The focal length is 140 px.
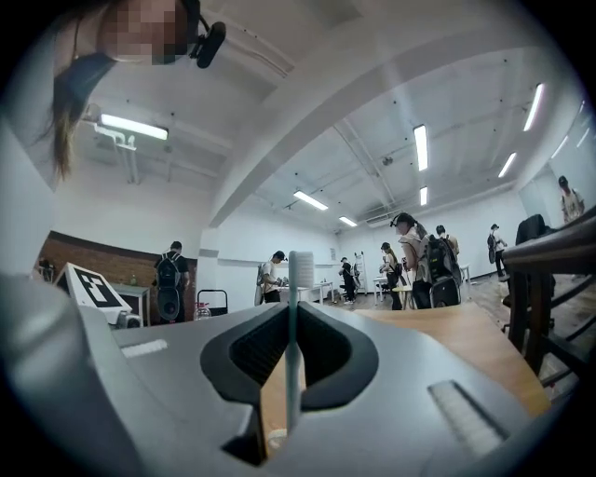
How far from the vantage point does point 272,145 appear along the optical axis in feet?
3.443

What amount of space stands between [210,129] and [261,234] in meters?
2.439

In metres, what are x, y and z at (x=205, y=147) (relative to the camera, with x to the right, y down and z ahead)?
(-1.568, -1.480, 1.896)

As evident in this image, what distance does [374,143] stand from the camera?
2306mm

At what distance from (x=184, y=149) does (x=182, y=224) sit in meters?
1.371

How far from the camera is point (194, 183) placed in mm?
2511

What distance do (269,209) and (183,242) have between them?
2.238 metres

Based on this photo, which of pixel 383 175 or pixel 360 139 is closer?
pixel 360 139

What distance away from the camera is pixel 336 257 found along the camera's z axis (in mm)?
5179

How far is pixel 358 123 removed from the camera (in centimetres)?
193.1

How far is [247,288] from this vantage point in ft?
9.461

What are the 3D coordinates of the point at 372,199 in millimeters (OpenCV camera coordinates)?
(2403, -1131, 4128)

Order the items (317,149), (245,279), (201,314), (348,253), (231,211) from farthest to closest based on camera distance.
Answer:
(348,253) > (245,279) > (317,149) > (231,211) > (201,314)

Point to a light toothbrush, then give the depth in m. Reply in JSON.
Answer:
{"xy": [295, 355], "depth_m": 0.091}

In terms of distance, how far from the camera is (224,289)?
257.2 cm

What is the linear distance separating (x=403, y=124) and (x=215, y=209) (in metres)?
3.710

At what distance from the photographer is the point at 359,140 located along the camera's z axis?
2.116 meters

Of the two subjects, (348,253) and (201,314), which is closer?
(201,314)
